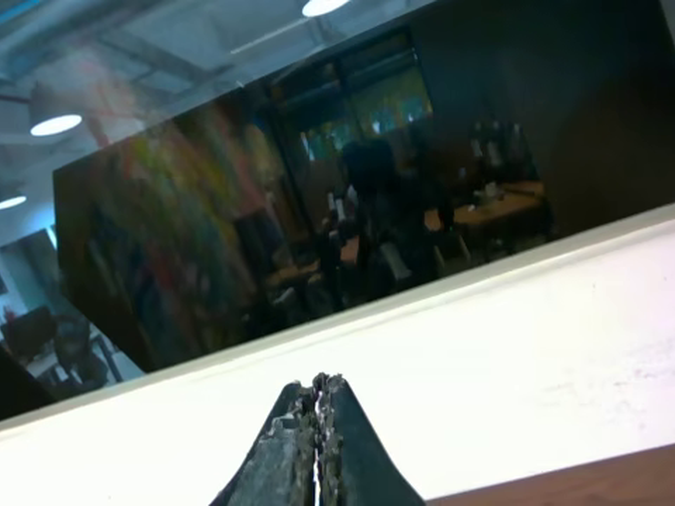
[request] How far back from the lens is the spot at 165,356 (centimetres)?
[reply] 93.6 cm
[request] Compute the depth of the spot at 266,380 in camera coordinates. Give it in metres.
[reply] 0.822 m
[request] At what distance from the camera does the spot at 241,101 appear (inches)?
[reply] 33.7 in
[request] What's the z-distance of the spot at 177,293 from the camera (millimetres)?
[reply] 915 mm
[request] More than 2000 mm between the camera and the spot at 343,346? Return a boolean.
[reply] False
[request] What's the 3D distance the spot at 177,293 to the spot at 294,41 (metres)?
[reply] 0.539 m
